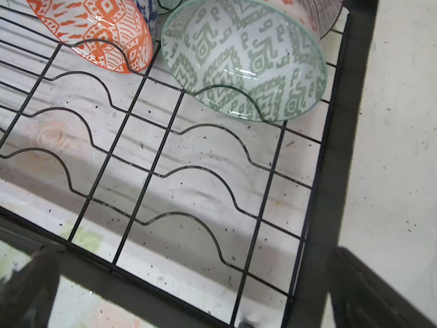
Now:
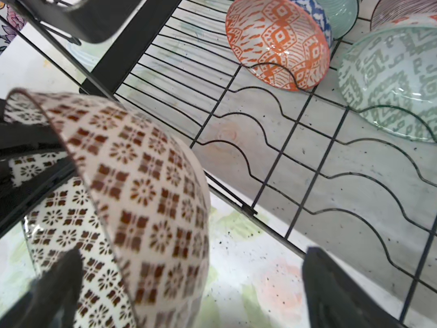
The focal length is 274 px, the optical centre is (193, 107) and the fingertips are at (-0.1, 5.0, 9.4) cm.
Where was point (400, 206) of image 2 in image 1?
[231, 195]
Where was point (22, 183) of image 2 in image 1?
out of view
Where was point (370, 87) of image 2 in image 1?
[204, 65]
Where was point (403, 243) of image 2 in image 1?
[239, 231]
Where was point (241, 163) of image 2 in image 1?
[62, 174]
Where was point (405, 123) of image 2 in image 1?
[237, 103]
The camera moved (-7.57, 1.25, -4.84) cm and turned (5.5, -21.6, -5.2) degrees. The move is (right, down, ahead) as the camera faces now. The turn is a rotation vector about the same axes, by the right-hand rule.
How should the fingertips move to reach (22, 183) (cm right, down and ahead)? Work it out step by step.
In image 1: out of view, so can't triangulate
Depth ≈ 14.0 cm
Right of the camera ≈ -8.7 cm
Down from the camera ≈ 3.6 cm
Offset = (right, down, depth) − fingertips = (-8.7, 3.6, 14.0) − (-0.1, 5.0, 9.4) = (-8.6, -1.4, 4.6) cm
Between the fingers? no
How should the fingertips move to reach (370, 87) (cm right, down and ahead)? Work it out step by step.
In image 1: (204, 65)
Lens distortion: small
With the camera's turn undone = (204, 65) rotated by (-5.5, 21.6, 5.2) degrees = (317, 95)
Disparity in x = 317 − 370 = -53 px
Pixels from centre = 317 − 193 = 124 px
Depth = (focal length × move right − pixels from centre × move ahead) ÷ disparity = (274 × (-7.57) − 124 × (-4.84)) ÷ (-53) = (-2074.18 − (-600.16)) ÷ (-53) = -1474.02 ÷ (-53) = 27.8 cm
Right of the camera = (x − centre x) × depth ÷ focal length = (370 − 193) × 27.8 ÷ 274 = 18.0 cm
Down from the camera = (y − centre y) × depth ÷ focal length = (87 − 107) × 27.8 ÷ 274 = -2.0 cm
Offset = (right, down, depth) − fingertips = (18.0, -2.0, 27.8) − (-0.1, 5.0, 9.4) = (18.1, -7.0, 18.4) cm
Between the fingers? no
